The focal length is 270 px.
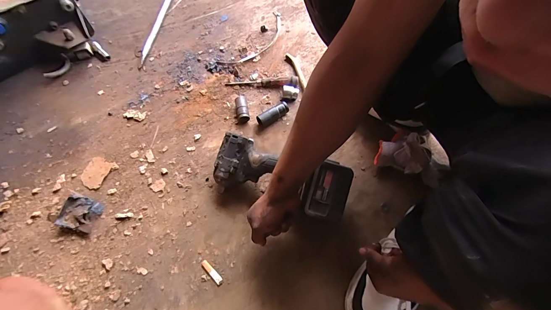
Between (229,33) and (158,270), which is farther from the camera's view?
(229,33)

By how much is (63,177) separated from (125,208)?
16.2 cm

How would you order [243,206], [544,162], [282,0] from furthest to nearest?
[282,0]
[243,206]
[544,162]

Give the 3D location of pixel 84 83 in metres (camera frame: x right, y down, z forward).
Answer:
(-0.502, -0.187, 0.714)

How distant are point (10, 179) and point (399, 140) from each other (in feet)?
2.806

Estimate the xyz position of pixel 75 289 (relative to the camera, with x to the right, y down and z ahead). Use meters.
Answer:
(-0.363, 0.244, 0.493)

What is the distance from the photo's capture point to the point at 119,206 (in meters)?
0.567

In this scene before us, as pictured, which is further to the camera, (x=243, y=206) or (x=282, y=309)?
(x=243, y=206)

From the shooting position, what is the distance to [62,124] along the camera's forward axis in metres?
0.657

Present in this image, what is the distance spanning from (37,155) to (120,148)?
0.181m

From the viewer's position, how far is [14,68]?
703 mm

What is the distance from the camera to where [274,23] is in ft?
2.655

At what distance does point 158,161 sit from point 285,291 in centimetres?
38.7

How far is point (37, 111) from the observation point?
66.6cm

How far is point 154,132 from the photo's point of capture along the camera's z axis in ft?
2.133

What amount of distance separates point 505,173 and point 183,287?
1.684 ft

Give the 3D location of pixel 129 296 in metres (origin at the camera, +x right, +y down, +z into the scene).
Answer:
(-0.263, 0.255, 0.490)

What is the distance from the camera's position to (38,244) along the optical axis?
20.74 inches

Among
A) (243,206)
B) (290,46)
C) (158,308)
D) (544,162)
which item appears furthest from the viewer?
(290,46)

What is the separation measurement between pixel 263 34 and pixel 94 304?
74.9 cm

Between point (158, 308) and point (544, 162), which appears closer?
point (544, 162)

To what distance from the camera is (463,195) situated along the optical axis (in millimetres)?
191

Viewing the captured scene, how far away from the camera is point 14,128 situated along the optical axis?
2.126 ft
